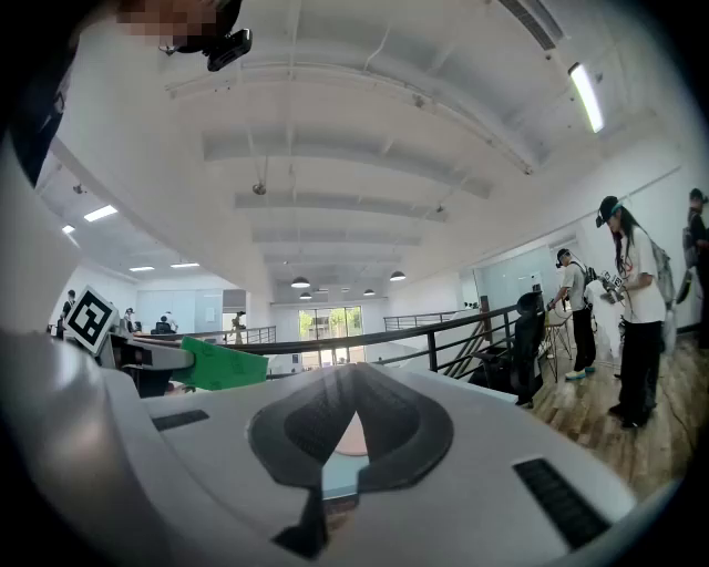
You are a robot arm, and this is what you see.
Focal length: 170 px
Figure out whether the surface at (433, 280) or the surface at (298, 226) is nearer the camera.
The surface at (298, 226).

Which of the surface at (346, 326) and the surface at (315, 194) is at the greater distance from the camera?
The surface at (346, 326).

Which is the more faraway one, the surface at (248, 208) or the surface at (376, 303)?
The surface at (376, 303).

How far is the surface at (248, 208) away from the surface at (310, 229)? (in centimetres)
186 cm.

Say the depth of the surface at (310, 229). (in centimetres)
477 cm.

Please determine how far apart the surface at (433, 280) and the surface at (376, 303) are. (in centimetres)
293 cm.

